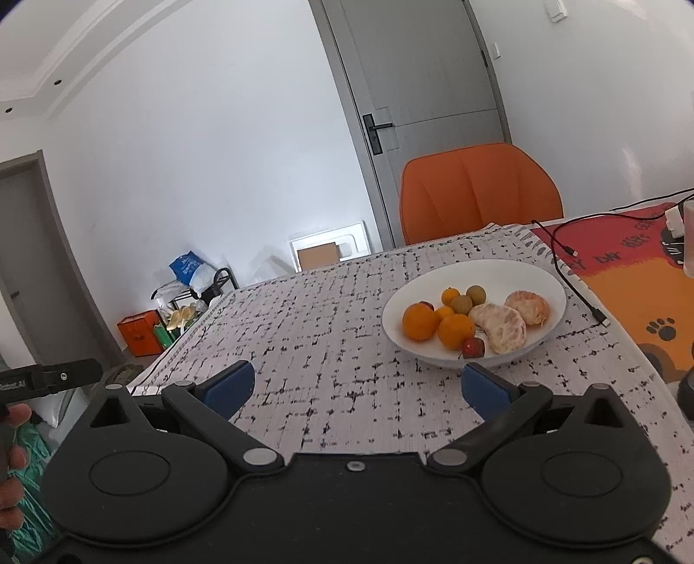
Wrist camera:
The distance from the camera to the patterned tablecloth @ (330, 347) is 401 mm.
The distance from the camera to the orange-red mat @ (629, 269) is 348 mm.
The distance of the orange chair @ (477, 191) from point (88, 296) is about 2926 mm.
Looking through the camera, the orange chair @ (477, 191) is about 864 mm away.
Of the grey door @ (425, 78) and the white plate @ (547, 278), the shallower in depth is the white plate.
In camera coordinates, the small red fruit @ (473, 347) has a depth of 285 mm.
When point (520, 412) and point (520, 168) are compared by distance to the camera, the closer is point (520, 412).
